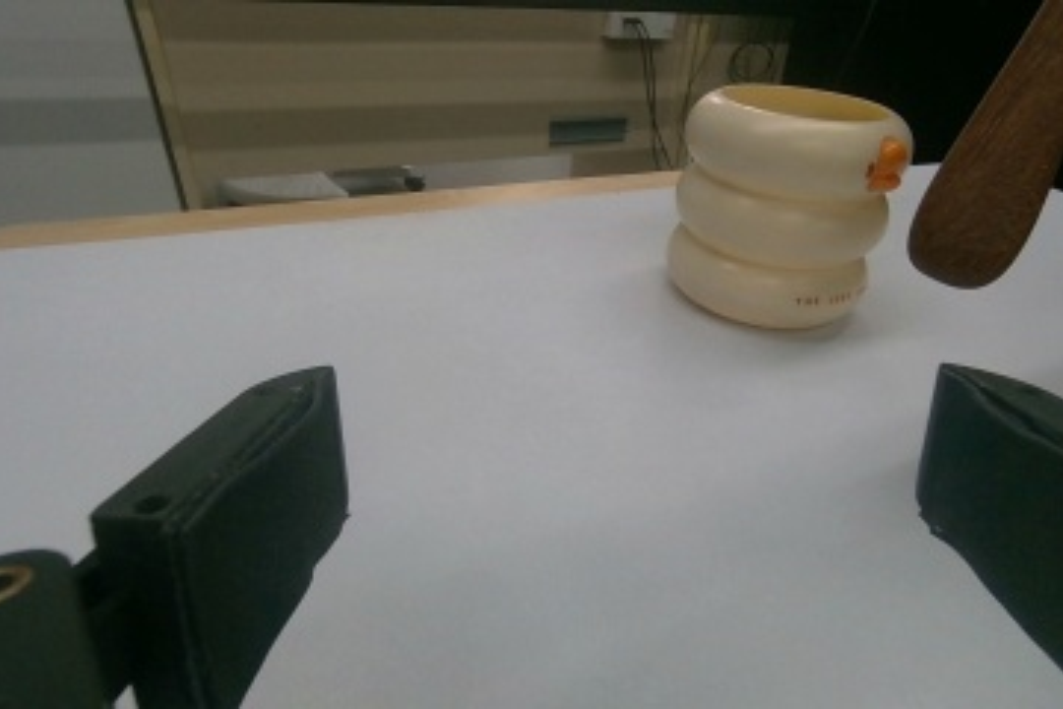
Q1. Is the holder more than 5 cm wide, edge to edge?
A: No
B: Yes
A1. B: Yes

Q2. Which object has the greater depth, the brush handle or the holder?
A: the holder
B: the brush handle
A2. A: the holder

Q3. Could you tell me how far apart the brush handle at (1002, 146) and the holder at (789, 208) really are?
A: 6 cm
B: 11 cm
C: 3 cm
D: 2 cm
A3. B: 11 cm

